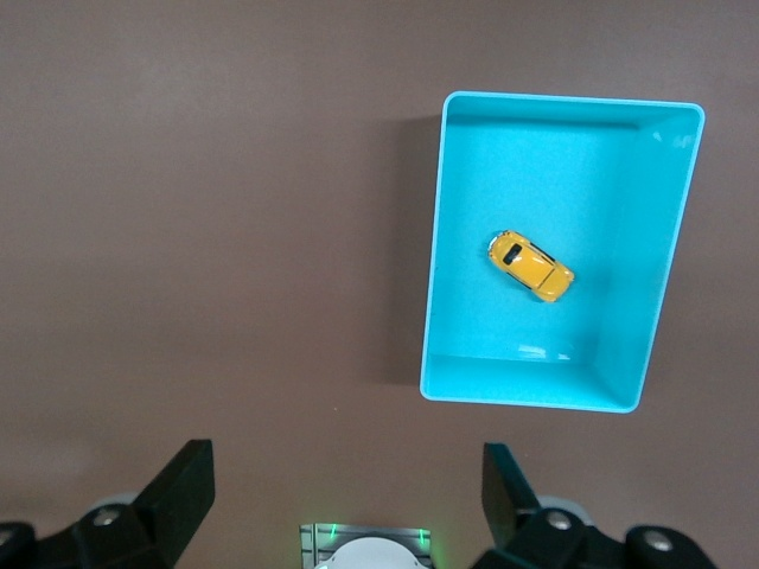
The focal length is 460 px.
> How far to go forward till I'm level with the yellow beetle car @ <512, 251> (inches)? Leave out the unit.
14.6
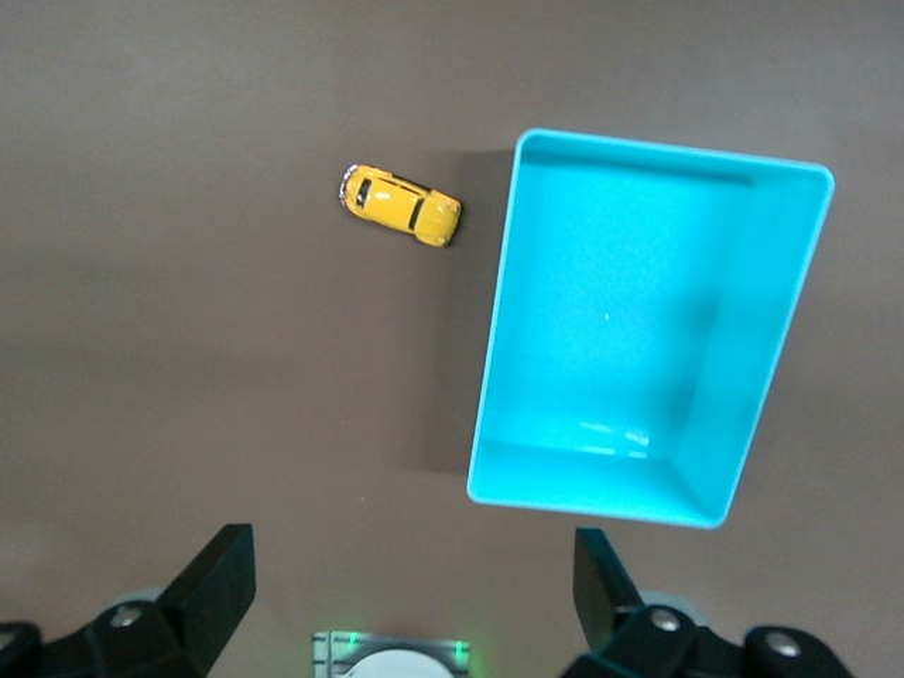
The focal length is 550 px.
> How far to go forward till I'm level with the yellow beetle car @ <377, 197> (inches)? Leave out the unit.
13.2
